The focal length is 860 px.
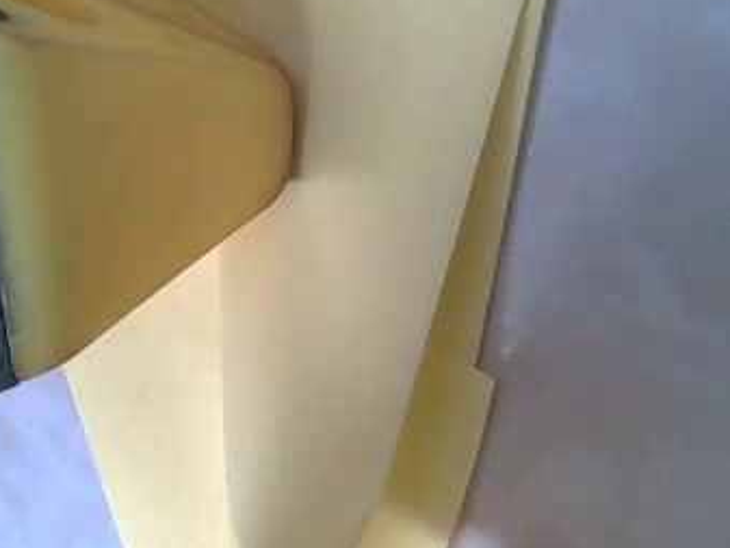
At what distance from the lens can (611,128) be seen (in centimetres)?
7.5

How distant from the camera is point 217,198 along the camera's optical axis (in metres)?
0.091

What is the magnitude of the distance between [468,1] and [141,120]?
3.3cm

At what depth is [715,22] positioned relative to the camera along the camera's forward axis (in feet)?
0.220

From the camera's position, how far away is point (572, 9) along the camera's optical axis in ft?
0.244

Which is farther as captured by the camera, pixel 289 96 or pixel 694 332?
pixel 289 96

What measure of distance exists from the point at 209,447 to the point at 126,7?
67mm

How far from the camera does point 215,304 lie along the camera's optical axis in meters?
0.119

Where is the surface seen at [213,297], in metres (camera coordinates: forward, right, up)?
(0.119, -0.021, -0.003)

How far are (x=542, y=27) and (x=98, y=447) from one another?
11.4 cm

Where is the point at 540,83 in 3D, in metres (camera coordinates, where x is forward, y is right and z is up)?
(0.078, 0.016, 0.017)

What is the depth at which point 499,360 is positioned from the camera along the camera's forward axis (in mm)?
89

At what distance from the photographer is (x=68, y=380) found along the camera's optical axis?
155 millimetres

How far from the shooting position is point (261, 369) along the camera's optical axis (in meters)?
0.115

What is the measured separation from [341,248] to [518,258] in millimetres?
24

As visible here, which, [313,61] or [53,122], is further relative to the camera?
[313,61]

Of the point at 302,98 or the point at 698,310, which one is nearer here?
the point at 698,310

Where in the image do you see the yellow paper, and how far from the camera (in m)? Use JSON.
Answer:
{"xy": [336, 83], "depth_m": 0.095}
